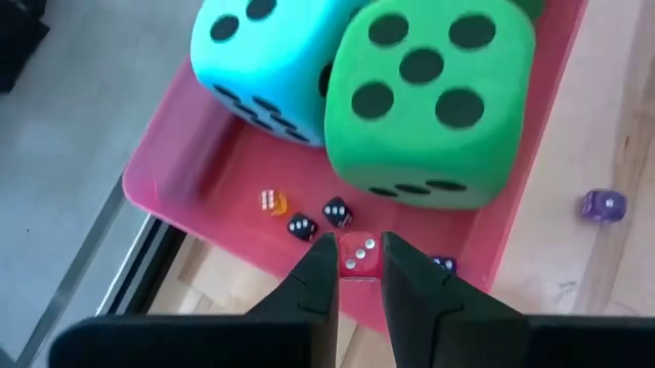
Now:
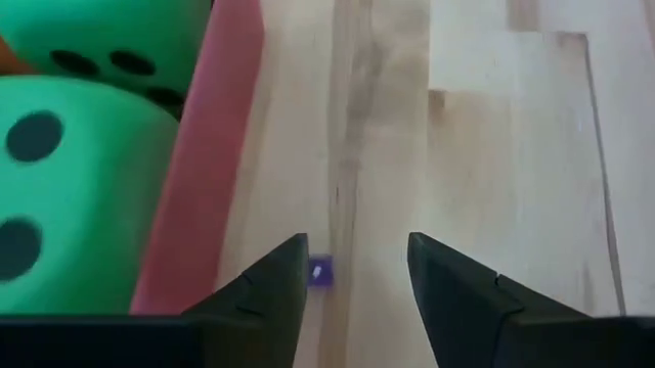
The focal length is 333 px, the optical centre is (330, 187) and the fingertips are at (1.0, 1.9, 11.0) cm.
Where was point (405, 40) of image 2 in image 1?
out of view
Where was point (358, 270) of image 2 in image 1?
[642, 214]
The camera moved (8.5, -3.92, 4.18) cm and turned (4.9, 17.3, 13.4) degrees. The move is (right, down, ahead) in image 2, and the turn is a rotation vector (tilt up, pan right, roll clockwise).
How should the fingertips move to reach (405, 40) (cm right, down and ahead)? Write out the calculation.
In image 1: out of view, so can't triangulate
Depth ~ 19.3 cm
Right of the camera = (x - centre x) * depth / focal length = (405 - 330) * 19.3 / 333 = 4.3 cm
Down from the camera = (y - centre y) * depth / focal length = (40 - 187) * 19.3 / 333 = -8.5 cm
From the fingertips = (right, down, depth) - fingertips = (4.3, -8.5, 19.3) - (1.0, 1.9, 11.0) = (3.3, -10.4, 8.3) cm
Between the fingers? no
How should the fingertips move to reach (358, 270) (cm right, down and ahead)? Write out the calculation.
In image 1: (642, 214)
Lens distortion: small
Without the rotation = (642, 214) rotated by (-4.9, -17.3, -13.4) degrees = (493, 186)
Shift in x = 493 - 358 = 135 px
Pixels from centre = 493 - 330 = 163 px
Depth = (focal length * move right - pixels from centre * move ahead) / shift = (333 * 8.5 - 163 * 4.18) / 135 = (2830.5 - 681.34) / 135 = 2149.16 / 135 = 15.9 cm
Right of the camera = (x - centre x) * depth / focal length = (358 - 330) * 15.9 / 333 = 1.3 cm
Down from the camera = (y - centre y) * depth / focal length = (270 - 187) * 15.9 / 333 = 4.0 cm
From the fingertips = (right, down, depth) - fingertips = (1.3, 4.0, 15.9) - (1.0, 1.9, 11.0) = (0.3, 2.1, 4.9) cm
Between the fingers? no
